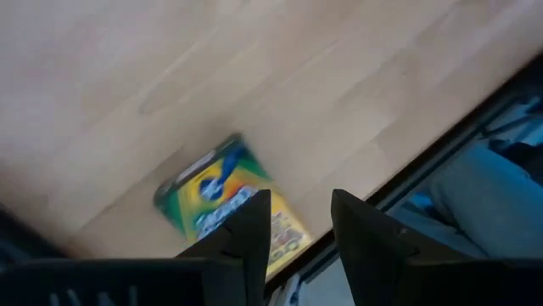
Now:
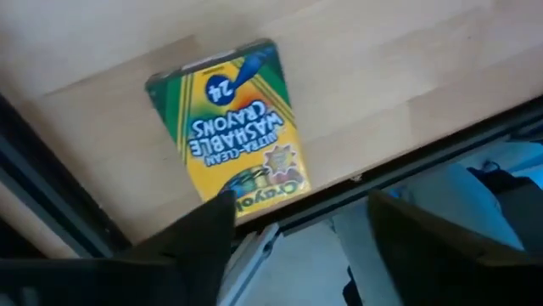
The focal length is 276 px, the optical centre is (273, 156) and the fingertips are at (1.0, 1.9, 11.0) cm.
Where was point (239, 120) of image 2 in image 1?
[232, 207]
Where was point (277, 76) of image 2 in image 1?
[252, 162]
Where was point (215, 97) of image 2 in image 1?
[209, 195]
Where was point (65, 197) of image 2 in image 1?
out of view
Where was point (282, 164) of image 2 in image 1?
[279, 228]
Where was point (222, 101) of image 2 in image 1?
[215, 196]
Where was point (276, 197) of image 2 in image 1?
[284, 256]
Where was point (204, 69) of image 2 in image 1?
[194, 177]
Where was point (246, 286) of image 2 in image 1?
out of view
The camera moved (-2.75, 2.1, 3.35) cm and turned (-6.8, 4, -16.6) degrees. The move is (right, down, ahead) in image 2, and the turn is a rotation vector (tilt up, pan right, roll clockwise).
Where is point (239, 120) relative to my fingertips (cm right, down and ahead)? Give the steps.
In image 1: (232, 207)
Lens distortion: small
Without the rotation = (232, 207) rotated by (6.8, -4, 16.6) degrees = (205, 158)
Shift in y = 158 - 120 = 38 px
Pixels from centre = 158 - 156 = 2 px
Depth = (focal length * move down - pixels from centre * move ahead) / shift = (276 * 2.1 - 2 * 3.35) / 38 = (579.6 - 6.7) / 38 = 572.9 / 38 = 15.1 cm
Right of the camera = (x - centre x) * depth / focal length = (239 - 273) * 15.1 / 276 = -1.9 cm
Down from the camera = (y - centre y) * depth / focal length = (120 - 156) * 15.1 / 276 = -2.0 cm
From the fingertips = (right, down, depth) - fingertips = (-1.9, -2.0, 15.1) - (1.0, 1.9, 11.0) = (-2.9, -3.9, 4.1) cm
Between the fingers? no
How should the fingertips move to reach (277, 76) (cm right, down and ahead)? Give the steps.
In image 1: (252, 162)
Lens distortion: small
Without the rotation = (252, 162) rotated by (6.8, -4, 16.6) degrees = (236, 120)
Shift in y = 120 - 76 = 44 px
Pixels from centre = 120 - 156 = -36 px
Depth = (focal length * move down - pixels from centre * move ahead) / shift = (276 * 2.1 - (-36) * 3.35) / 44 = (579.6 - (-120.6)) / 44 = 700.2 / 44 = 15.9 cm
Right of the camera = (x - centre x) * depth / focal length = (277 - 273) * 15.9 / 276 = 0.2 cm
Down from the camera = (y - centre y) * depth / focal length = (76 - 156) * 15.9 / 276 = -4.6 cm
From the fingertips = (right, down, depth) - fingertips = (0.2, -4.6, 15.9) - (1.0, 1.9, 11.0) = (-0.8, -6.5, 4.9) cm
Between the fingers? no
